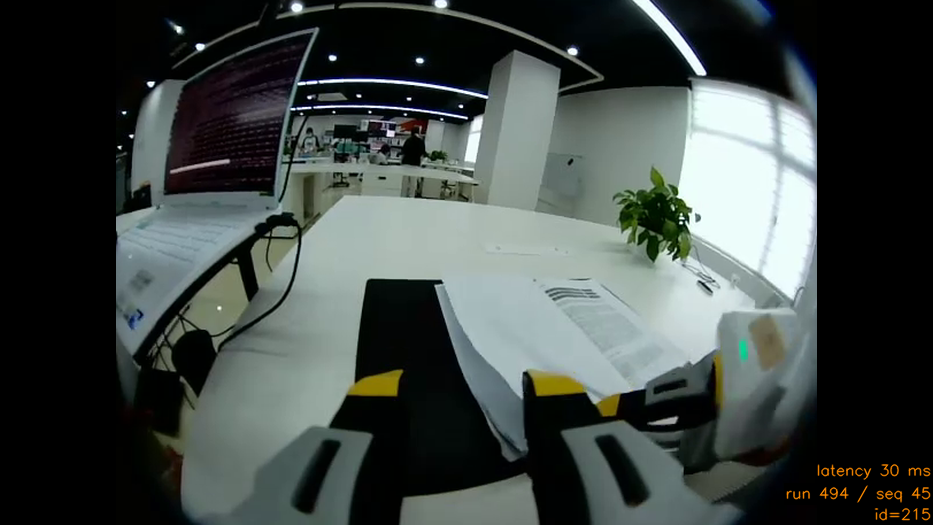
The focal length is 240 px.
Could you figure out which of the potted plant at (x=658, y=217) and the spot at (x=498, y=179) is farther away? spot at (x=498, y=179)
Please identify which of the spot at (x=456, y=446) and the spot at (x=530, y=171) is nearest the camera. spot at (x=456, y=446)
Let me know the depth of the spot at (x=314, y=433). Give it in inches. 1.8
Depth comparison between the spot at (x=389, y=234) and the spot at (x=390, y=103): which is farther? spot at (x=390, y=103)
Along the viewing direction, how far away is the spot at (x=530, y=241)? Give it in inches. 28.0
